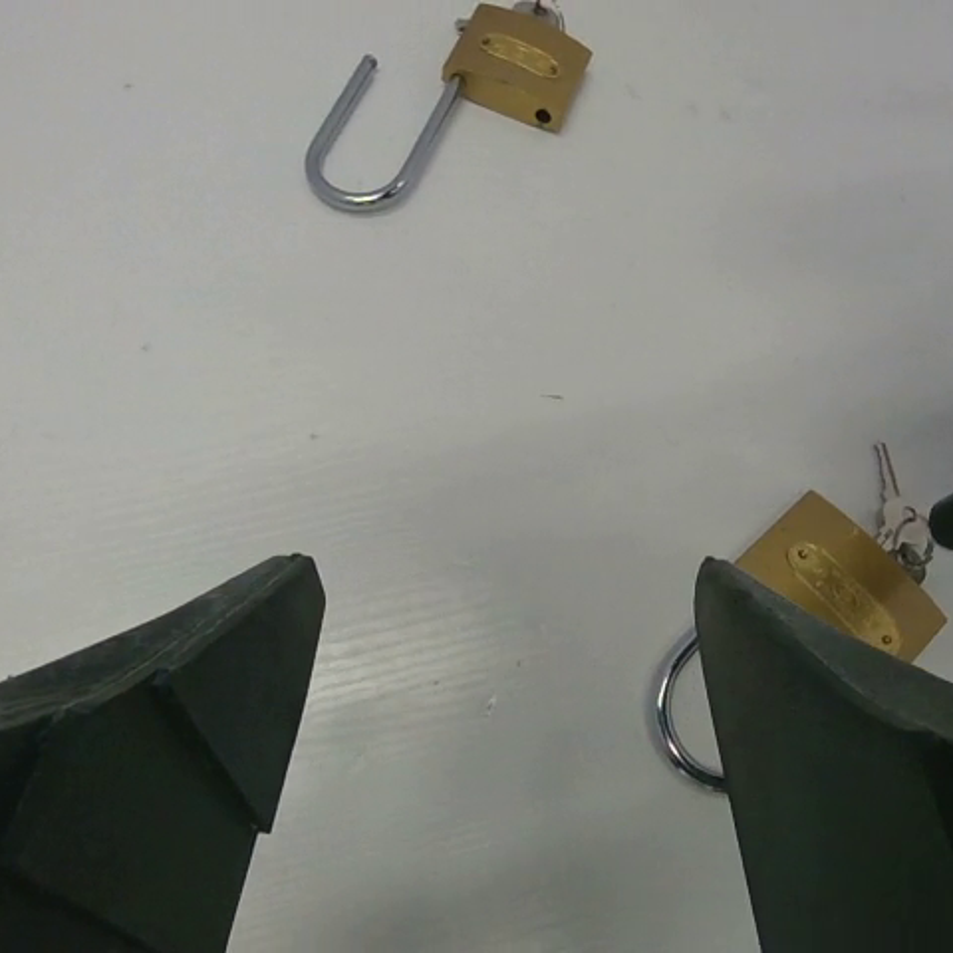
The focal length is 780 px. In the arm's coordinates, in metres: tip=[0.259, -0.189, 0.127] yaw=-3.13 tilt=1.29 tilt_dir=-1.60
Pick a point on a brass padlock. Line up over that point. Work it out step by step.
Brass padlock: at (517, 64)
Spot straight below the gripper: (458, 669)
Offset right in the image ~ 0.011 m
Offset up in the image ~ 0.260 m
Image right, in the arm's axes = (cos(yaw), sin(yaw)) = (cos(-3.13), sin(-3.13)) = (-1.000, -0.012)
Image up, in the arm's axes = (-sin(yaw), cos(yaw)) = (0.012, -1.000)
Move = offset right * image right + offset up * image up = 0.011 * (-1.000, -0.012) + 0.260 * (0.012, -1.000) = (-0.008, -0.260) m
New position = tip + move = (0.259, -0.189) + (-0.008, -0.260) = (0.251, -0.449) m
Distance to move = sqrt((-0.008)**2 + (-0.260)**2) = 0.260 m
Already lined up (within 0.02 m)? 0.260 >= 0.02, so no
